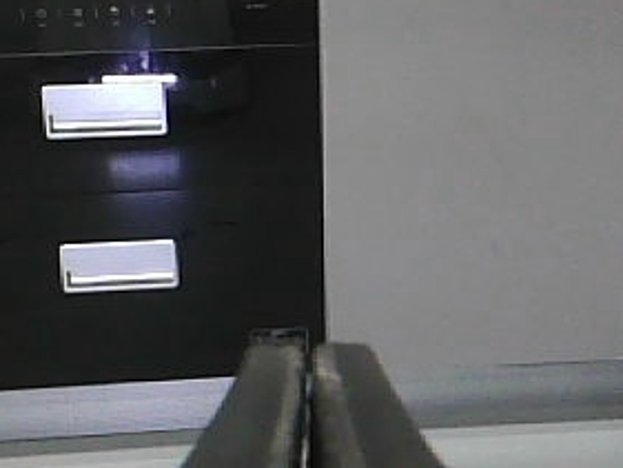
<question>How far away does the point at x=504, y=387 sit from the point where this was shot?
A. 0.63m
B. 1.04m
C. 1.71m
D. 2.81m</question>
<answer>C</answer>
<question>Quick check: how far is the point at x=207, y=353 from the point at x=573, y=89?
A. 0.32m
B. 0.93m
C. 0.46m
D. 0.65m</question>
<answer>D</answer>
<question>Find the distance between the point at x=517, y=287 and the camera.
A. 0.93m
B. 1.63m</question>
<answer>B</answer>
<question>Give me the depth of the point at x=162, y=446.
A. 1.03m
B. 4.58m
C. 1.69m
D. 2.78m</question>
<answer>C</answer>
<question>How far into the scene is the point at x=615, y=251, counting from the camera?
A. 1.62m
B. 4.25m
C. 2.62m</question>
<answer>A</answer>
<question>Is the point at x=573, y=89 less than 0.95m from the camera?
A. No
B. Yes</question>
<answer>A</answer>
<question>What's the z-distance of the point at x=244, y=349 from the camera?
A. 1.65m
B. 0.43m
C. 3.23m
D. 0.84m</question>
<answer>A</answer>
